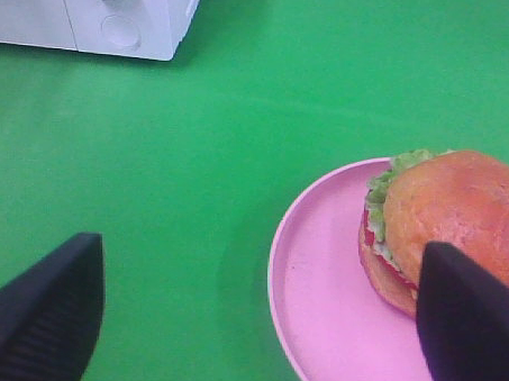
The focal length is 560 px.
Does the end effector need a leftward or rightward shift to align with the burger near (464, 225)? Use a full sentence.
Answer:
The burger near (464, 225) lies to the gripper's right.
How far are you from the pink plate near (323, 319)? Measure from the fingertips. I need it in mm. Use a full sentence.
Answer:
The pink plate near (323, 319) sits 258 mm from the gripper's fingertips.
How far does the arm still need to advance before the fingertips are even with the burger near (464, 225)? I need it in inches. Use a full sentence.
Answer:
The remaining forward travel before the fingers are even with the burger near (464, 225) is 6.5 in.
